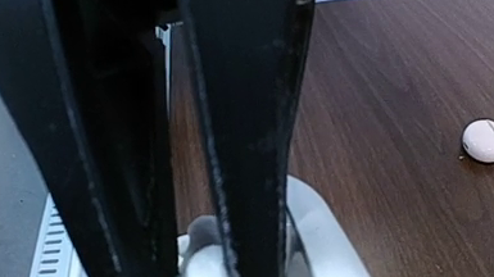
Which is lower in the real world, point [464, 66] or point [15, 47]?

Point [464, 66].

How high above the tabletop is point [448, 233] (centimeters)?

0.0 centimetres.

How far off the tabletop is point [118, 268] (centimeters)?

25.6 centimetres.

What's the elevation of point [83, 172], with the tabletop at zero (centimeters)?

27.0 centimetres.

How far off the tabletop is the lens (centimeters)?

30.7 centimetres.

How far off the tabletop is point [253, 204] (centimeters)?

26.6 centimetres.

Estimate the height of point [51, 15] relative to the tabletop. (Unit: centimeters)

28.8 centimetres.

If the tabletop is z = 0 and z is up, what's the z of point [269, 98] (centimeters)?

27.8 centimetres.

